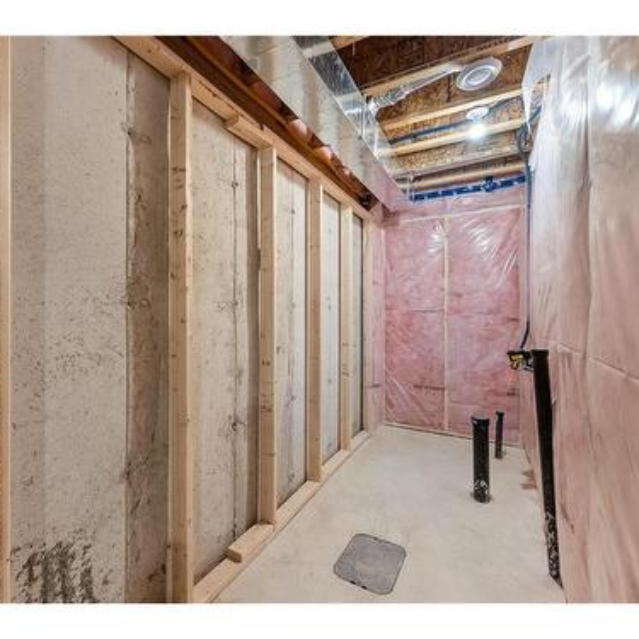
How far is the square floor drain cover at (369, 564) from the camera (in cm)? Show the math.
Edges: (341, 552), (399, 576)
Actual span ≈ 30.2 cm
Span in the image = √((399 − 341)² + (576 − 552)²) = 63 px
Focal length ≈ 340 px
Distance = focal length × actual span / span in the image = 340 × 30.2 / 63 = 163.0 cm
